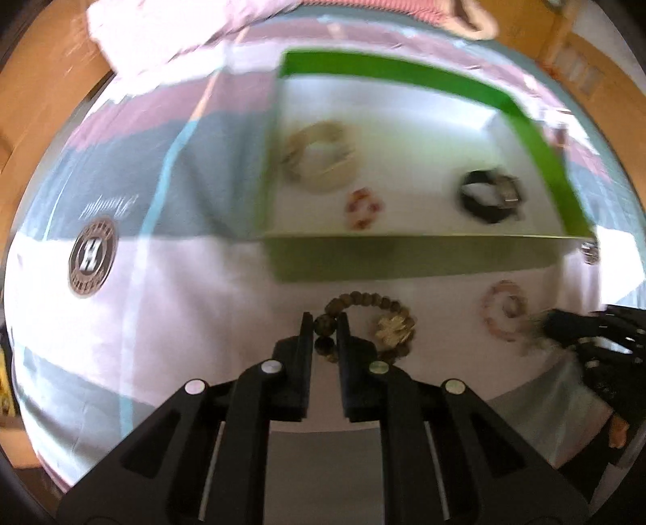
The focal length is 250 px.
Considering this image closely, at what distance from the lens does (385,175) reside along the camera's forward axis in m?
0.204

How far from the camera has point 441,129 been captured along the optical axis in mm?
239

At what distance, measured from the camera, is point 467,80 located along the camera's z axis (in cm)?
19.1

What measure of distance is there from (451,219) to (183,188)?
23.5cm

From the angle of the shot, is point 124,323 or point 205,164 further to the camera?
point 205,164

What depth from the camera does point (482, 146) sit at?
0.238m

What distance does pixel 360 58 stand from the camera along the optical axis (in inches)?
7.24

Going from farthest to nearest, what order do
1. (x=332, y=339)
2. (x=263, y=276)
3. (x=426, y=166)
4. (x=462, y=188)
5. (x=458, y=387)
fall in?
(x=426, y=166) → (x=462, y=188) → (x=263, y=276) → (x=332, y=339) → (x=458, y=387)

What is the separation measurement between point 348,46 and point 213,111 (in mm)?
292

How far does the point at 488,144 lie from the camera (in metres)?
0.242

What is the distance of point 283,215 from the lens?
18.0 cm

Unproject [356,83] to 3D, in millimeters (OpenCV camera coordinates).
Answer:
(35, -181, 212)

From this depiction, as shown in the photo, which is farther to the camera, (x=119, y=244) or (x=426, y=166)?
(x=426, y=166)

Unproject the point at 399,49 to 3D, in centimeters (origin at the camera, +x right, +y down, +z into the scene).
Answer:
(15.2, -41.1, 34.5)

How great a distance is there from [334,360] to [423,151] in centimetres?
21.1

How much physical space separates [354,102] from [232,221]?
18.5 centimetres

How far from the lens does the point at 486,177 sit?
0.669ft
